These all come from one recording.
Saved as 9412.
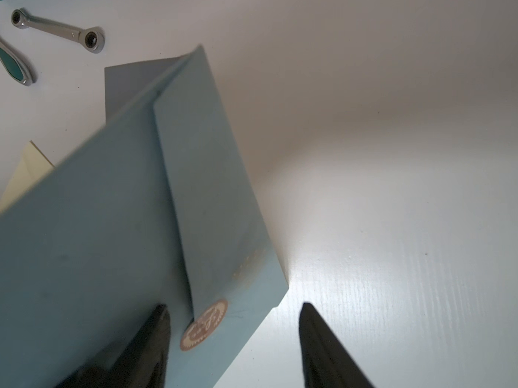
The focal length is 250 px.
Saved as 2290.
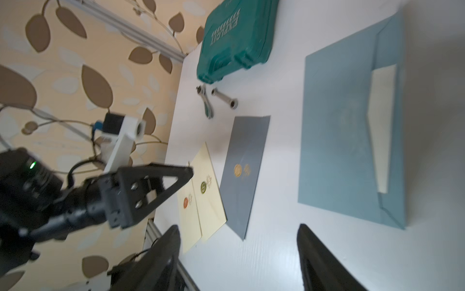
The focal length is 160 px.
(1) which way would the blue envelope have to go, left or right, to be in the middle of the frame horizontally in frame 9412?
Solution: right
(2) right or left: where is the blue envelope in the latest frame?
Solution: right
